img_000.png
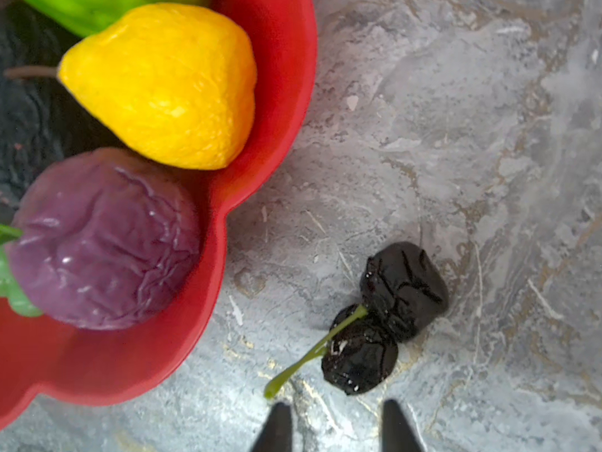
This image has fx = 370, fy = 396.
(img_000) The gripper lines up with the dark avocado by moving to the left.
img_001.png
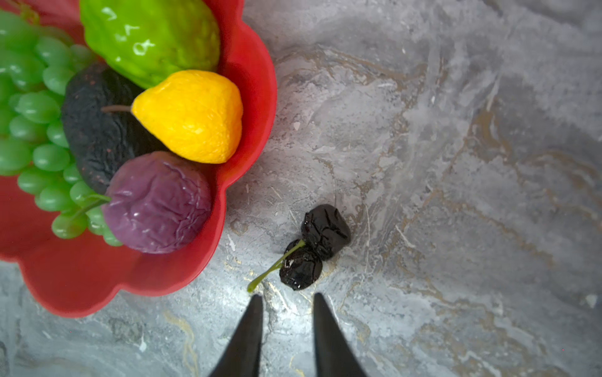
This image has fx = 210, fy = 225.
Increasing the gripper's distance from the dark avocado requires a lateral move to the right.
